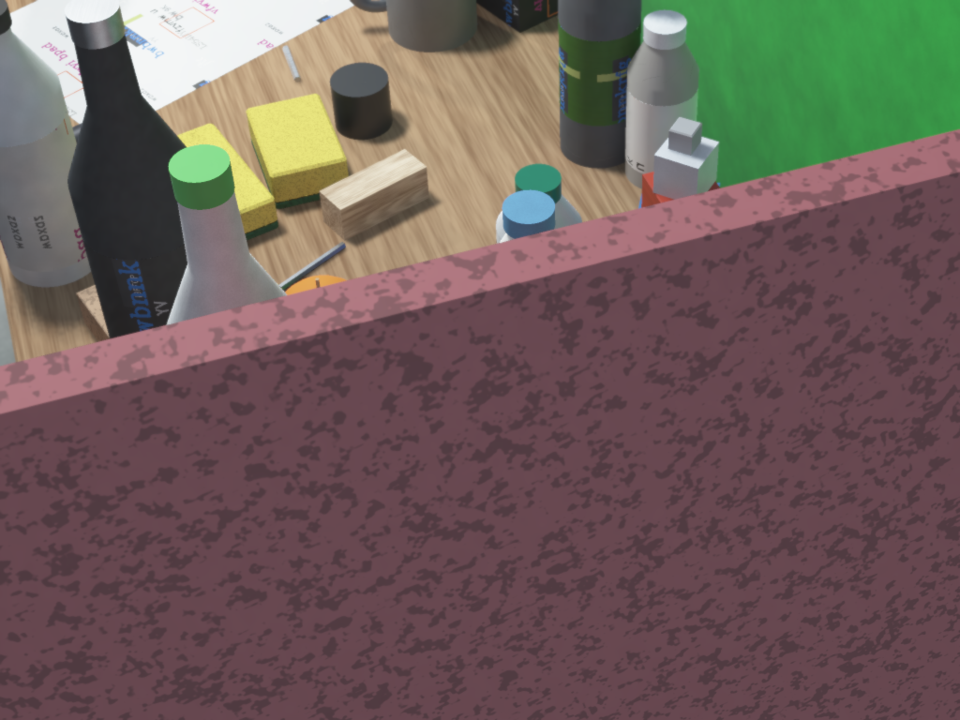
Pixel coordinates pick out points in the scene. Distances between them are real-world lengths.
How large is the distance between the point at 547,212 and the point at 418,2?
1.557ft

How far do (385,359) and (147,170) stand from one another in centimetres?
49.2

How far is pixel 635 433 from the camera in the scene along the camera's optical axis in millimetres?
586

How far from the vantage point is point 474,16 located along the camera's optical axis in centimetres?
141.2

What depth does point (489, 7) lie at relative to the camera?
1438 mm

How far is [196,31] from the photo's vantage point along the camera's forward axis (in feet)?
4.730

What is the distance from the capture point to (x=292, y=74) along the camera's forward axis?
4.544 ft

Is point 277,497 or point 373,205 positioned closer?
point 277,497

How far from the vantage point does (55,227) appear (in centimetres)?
118.3

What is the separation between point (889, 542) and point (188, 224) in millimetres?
372

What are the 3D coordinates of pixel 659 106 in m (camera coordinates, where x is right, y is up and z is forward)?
(0.128, 0.181, 1.208)

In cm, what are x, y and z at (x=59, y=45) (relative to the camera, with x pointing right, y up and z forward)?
(-35.7, 26.7, 143.6)

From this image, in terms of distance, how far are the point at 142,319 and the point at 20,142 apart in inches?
7.03

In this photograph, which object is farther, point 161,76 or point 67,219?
point 161,76

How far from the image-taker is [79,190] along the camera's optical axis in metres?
0.987

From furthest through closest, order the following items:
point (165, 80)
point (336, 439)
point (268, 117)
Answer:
point (165, 80)
point (268, 117)
point (336, 439)

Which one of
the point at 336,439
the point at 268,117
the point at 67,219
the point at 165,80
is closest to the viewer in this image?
the point at 336,439

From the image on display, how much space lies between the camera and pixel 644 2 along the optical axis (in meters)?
1.928

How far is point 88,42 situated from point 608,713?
0.472 metres

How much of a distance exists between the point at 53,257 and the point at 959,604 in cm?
71.4

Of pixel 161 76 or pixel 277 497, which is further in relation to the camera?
pixel 161 76

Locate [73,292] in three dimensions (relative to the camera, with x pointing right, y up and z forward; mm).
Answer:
(-292, 49, 1213)

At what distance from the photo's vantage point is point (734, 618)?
2.249ft
